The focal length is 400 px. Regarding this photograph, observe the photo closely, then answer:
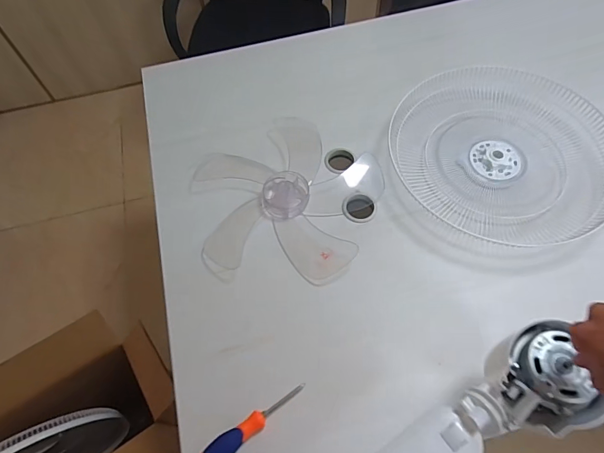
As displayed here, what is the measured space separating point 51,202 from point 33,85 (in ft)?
1.88

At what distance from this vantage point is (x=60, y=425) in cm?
103.1

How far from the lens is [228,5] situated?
1.49 meters

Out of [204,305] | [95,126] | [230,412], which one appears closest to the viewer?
[230,412]

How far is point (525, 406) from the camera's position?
46.0 cm

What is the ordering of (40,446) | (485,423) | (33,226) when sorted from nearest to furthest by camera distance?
(485,423) → (40,446) → (33,226)

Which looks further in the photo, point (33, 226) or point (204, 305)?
point (33, 226)

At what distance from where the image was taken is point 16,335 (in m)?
1.42

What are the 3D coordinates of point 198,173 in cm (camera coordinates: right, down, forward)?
(-21.6, -11.1, 84.0)

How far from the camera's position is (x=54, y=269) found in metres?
1.56

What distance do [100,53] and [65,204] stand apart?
0.70 m

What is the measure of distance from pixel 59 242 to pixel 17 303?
0.27 meters

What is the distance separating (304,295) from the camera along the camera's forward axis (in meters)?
0.71

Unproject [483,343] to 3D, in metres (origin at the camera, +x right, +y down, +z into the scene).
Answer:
(0.298, 0.192, 0.663)

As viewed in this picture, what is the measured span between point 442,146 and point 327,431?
0.59 m

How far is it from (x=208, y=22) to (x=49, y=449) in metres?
1.46

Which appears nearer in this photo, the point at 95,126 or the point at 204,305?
the point at 204,305

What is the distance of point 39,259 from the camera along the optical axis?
158.9cm

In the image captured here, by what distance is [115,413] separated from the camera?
1.15m

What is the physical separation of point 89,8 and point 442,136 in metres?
1.58

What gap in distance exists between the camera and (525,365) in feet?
1.55

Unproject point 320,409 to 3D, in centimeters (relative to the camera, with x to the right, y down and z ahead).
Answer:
(2.9, 28.6, 63.2)
